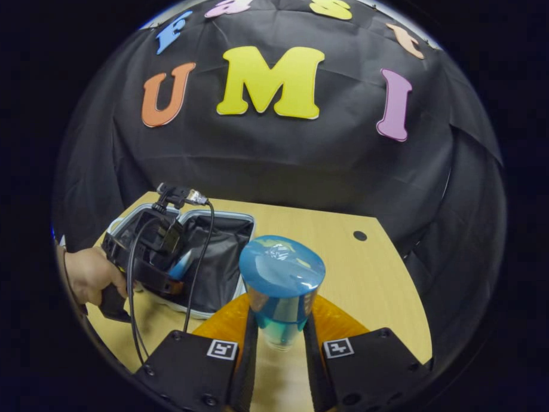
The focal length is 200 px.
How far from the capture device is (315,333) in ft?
0.255

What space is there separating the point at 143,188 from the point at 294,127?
831mm

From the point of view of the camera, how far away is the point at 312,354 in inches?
2.43

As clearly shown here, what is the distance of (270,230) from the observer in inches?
25.35

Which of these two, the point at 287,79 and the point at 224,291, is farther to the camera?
the point at 287,79

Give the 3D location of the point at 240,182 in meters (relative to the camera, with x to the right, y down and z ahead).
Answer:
(-0.135, -0.112, 0.777)

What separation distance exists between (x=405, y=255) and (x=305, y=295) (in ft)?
4.031

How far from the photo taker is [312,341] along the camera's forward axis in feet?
0.233

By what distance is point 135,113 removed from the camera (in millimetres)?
685

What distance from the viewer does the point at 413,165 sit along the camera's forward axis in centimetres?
69.0

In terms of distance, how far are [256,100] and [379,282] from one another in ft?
2.585

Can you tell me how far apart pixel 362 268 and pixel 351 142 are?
1.638 ft

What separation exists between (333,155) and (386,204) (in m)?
0.368

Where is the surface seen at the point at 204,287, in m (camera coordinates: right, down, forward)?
(-0.156, 0.200, 0.380)

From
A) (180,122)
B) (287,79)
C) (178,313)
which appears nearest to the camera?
(178,313)

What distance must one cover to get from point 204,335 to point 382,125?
816 mm

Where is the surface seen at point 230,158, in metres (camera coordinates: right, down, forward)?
(-0.169, -0.214, 0.731)

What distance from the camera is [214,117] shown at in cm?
67.2

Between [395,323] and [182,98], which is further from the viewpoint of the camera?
[182,98]

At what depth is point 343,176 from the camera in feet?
2.410

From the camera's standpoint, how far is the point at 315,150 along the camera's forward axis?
2.254ft

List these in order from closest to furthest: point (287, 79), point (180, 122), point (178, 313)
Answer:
point (178, 313)
point (287, 79)
point (180, 122)

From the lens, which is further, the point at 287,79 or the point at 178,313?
the point at 287,79
